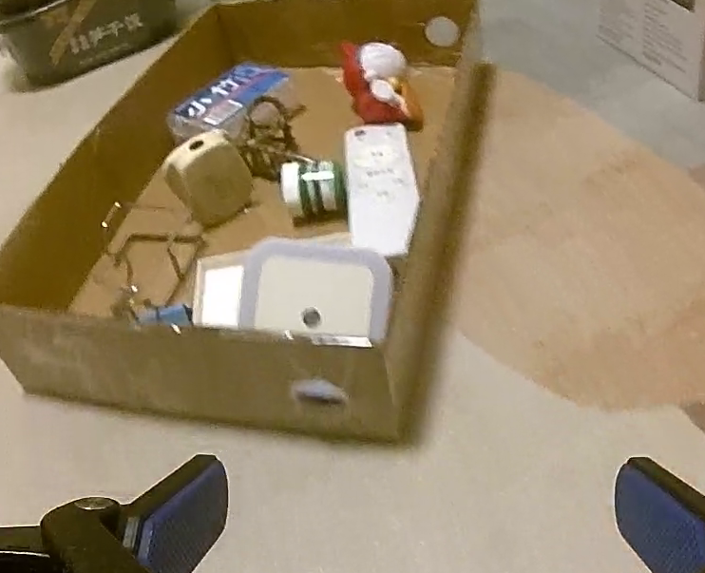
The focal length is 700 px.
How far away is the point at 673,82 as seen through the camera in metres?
0.462

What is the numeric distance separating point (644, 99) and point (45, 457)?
43.6 cm

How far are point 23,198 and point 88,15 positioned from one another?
0.214 metres

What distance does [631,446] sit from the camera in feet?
0.899

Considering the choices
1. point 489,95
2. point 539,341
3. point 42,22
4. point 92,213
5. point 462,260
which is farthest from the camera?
point 42,22

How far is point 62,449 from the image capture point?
0.320 metres

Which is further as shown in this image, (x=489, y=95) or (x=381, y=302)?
(x=489, y=95)

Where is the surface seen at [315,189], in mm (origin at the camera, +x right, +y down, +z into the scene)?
(-21, -53, 391)

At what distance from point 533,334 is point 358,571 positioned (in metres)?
0.138

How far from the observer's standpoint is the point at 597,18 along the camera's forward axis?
0.520 m

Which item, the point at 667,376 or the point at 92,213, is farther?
the point at 92,213

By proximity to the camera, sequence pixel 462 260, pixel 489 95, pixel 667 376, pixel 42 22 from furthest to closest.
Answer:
pixel 42 22 → pixel 489 95 → pixel 462 260 → pixel 667 376

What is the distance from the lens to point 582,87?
1.562 ft

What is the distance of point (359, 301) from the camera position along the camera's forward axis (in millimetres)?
296

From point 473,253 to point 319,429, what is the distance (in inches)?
5.19

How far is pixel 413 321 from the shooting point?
0.304 metres

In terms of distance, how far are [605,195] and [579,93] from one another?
118 mm

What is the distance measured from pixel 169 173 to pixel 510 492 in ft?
0.856

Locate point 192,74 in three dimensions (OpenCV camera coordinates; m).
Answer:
(-0.121, -0.156, 0.504)

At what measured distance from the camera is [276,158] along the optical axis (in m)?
0.443

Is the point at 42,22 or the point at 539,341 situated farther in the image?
the point at 42,22

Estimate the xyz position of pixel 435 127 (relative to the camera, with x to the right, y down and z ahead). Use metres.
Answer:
(0.054, -0.104, 0.457)

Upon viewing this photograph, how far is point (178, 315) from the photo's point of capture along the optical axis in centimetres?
35.1
